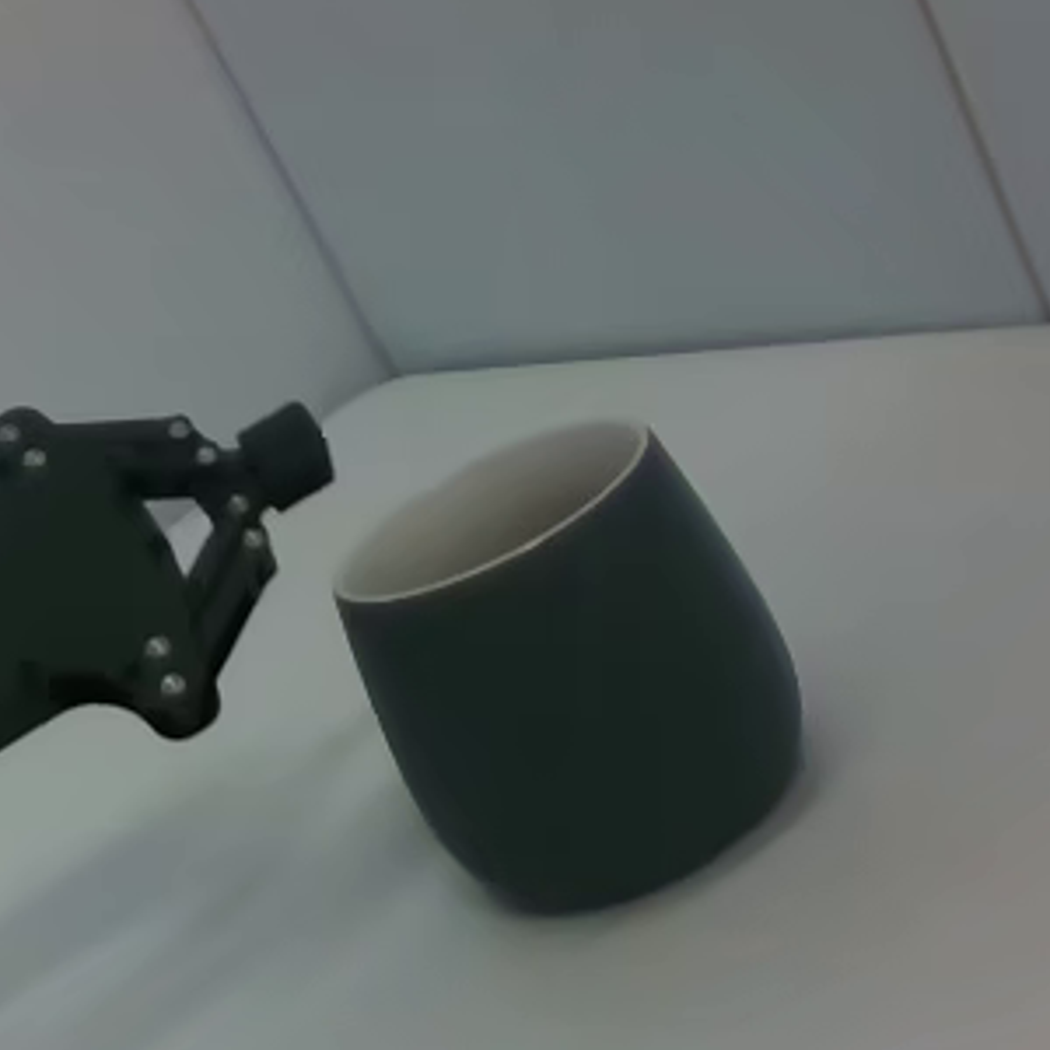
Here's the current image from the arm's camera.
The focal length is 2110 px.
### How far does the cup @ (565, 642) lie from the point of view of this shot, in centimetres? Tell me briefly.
In this image, the depth of the cup @ (565, 642) is roughly 44.7 centimetres.

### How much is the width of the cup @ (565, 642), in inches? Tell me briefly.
In reality, the cup @ (565, 642) is 3.5 inches wide.

